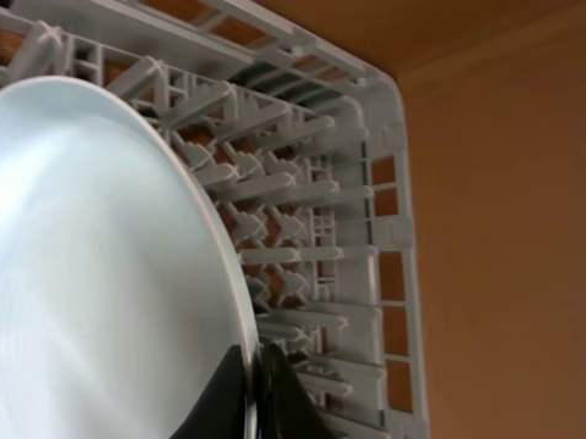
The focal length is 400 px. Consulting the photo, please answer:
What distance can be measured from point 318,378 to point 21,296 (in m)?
0.275

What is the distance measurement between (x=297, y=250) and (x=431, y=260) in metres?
0.241

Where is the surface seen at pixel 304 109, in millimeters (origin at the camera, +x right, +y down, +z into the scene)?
(10, -101, 364)

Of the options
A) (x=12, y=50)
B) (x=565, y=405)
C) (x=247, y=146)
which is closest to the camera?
(x=12, y=50)

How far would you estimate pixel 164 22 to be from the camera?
0.249 metres

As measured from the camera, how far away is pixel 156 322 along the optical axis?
0.143m

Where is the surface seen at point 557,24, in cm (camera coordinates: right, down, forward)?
(27.8, -20.6, 44.6)

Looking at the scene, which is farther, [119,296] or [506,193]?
[506,193]

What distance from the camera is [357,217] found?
39.5 centimetres

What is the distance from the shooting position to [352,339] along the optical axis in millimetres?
397

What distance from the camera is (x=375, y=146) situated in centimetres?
39.7

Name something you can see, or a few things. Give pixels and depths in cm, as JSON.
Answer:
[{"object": "rack", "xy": [402, 244], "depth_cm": 37.4}]

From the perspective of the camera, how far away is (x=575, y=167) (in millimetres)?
439

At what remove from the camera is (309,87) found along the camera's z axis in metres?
0.353

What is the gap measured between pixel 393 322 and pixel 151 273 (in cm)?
29.6

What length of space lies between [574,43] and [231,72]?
0.371 m

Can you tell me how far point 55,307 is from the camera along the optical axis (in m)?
0.163

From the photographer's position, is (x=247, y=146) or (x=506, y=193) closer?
(x=247, y=146)
